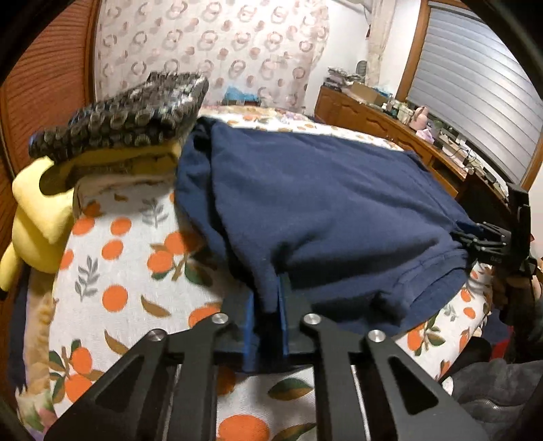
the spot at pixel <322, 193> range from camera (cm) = 17.6
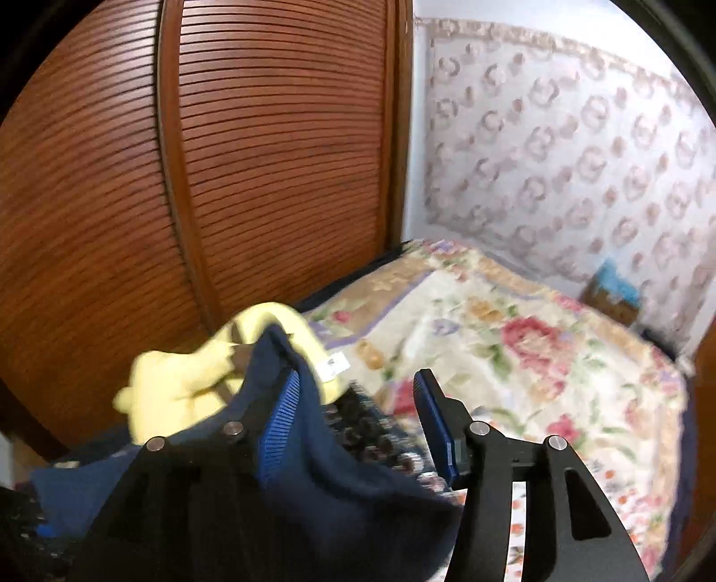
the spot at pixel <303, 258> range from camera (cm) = 90.3
